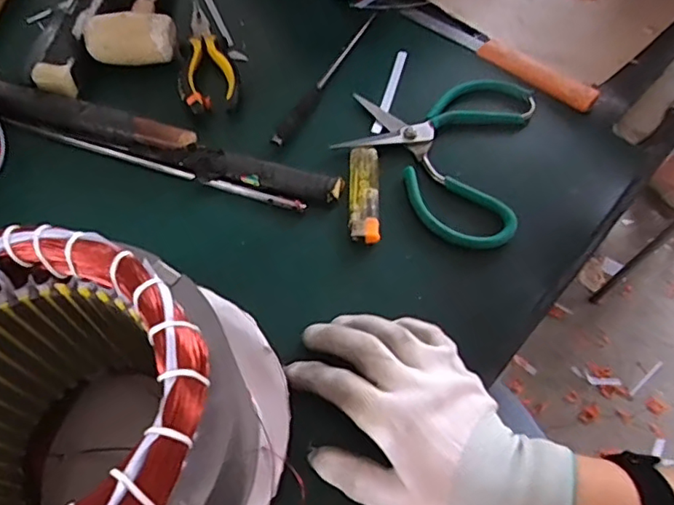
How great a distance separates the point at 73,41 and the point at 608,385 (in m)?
1.163

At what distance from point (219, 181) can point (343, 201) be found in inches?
3.99

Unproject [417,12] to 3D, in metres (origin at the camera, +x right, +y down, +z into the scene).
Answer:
(0.084, -0.250, 0.587)

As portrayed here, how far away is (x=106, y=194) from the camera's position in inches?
18.09

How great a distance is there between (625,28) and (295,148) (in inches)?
14.94

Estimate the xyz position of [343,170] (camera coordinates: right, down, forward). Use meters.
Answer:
(0.006, -0.067, 0.459)

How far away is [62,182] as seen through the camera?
468mm

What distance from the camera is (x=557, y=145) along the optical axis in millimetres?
492

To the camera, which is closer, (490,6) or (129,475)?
(129,475)

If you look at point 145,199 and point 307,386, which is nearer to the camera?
point 307,386

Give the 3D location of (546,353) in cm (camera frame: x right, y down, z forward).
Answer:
(44.9, 21.6, 121.0)

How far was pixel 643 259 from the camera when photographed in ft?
4.570

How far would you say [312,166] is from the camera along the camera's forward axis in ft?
1.509

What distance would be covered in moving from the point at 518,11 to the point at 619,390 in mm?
910

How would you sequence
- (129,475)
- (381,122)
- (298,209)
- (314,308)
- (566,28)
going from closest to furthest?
1. (129,475)
2. (314,308)
3. (298,209)
4. (381,122)
5. (566,28)

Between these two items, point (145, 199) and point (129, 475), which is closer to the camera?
point (129, 475)

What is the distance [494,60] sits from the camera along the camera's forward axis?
20.93 inches

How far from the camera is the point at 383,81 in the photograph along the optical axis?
0.521 meters

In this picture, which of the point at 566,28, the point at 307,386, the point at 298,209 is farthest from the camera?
the point at 566,28

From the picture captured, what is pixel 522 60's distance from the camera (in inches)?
20.56

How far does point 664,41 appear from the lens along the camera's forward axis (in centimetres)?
56.9

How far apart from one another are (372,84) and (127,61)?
22.3 cm

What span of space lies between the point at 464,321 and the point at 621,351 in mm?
1007
